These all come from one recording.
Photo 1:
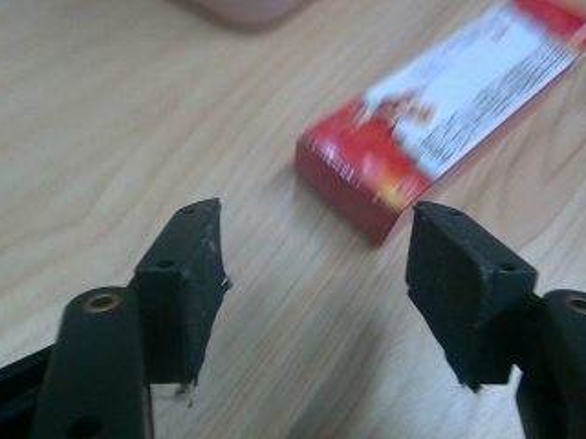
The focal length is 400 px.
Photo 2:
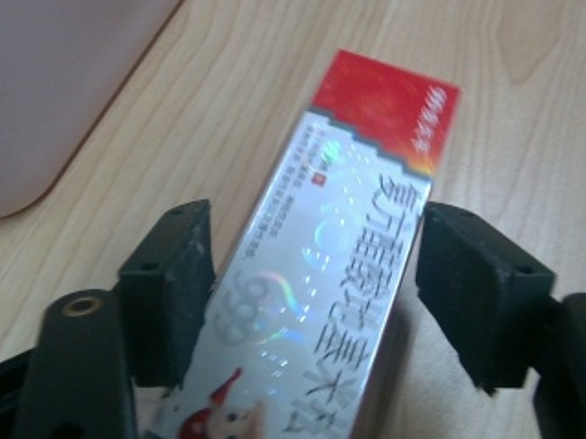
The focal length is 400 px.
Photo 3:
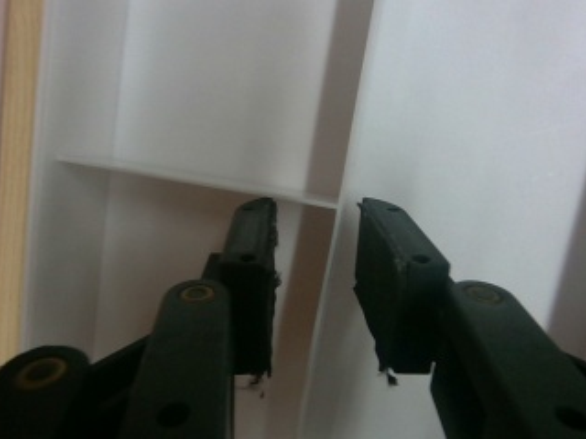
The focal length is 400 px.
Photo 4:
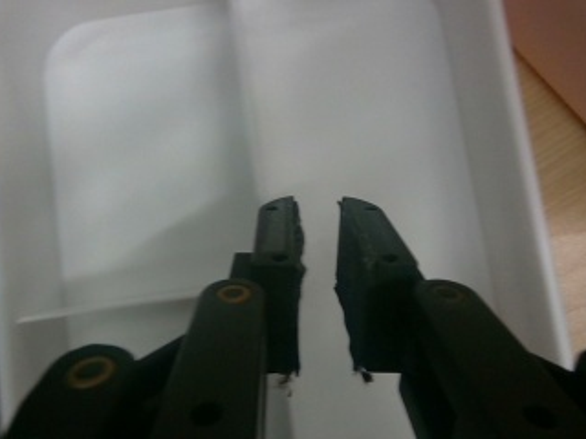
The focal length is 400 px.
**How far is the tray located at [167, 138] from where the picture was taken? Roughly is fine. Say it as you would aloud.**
One hundred forty-one millimetres.

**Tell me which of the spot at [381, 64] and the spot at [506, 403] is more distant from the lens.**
The spot at [381, 64].

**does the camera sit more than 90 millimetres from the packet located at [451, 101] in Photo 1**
Yes.

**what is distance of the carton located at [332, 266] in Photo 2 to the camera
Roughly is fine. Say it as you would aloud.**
Ninety-five millimetres.

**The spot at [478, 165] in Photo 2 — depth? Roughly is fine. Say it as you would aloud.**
One hundred thirty-four millimetres.

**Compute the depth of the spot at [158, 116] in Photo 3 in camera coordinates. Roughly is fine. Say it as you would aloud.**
One hundred thirty-six millimetres.

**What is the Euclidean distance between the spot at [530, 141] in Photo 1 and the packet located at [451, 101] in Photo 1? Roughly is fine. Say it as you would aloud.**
Fifty millimetres.

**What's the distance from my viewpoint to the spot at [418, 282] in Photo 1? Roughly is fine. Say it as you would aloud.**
Ninety-six millimetres.

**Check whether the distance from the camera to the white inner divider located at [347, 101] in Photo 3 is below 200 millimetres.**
Yes.

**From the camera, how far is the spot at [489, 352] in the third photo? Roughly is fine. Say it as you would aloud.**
Fifty-eight millimetres.

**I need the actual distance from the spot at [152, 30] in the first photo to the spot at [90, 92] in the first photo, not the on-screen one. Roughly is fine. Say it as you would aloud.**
Forty-nine millimetres.

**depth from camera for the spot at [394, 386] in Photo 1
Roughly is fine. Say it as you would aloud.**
One hundred eight millimetres.

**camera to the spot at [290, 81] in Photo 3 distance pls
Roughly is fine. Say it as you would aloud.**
One hundred thirty-three millimetres.

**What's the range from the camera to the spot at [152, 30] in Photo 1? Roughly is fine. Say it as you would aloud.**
One hundred ninety millimetres.

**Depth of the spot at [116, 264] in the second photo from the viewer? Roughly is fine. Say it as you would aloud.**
One hundred nineteen millimetres.

